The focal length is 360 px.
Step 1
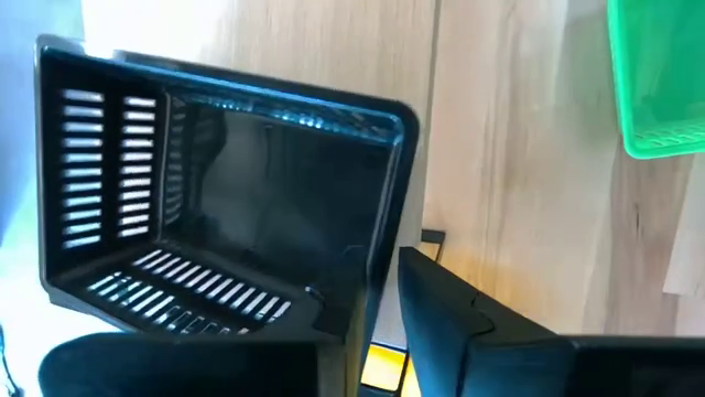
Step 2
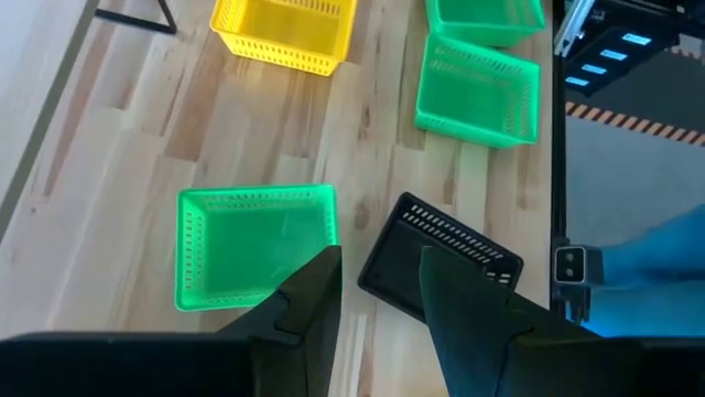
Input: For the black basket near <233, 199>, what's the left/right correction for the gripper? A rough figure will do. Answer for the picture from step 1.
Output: Left by 0.07 m.
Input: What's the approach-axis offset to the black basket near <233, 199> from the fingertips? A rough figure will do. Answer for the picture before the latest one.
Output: Roughly 0.07 m.
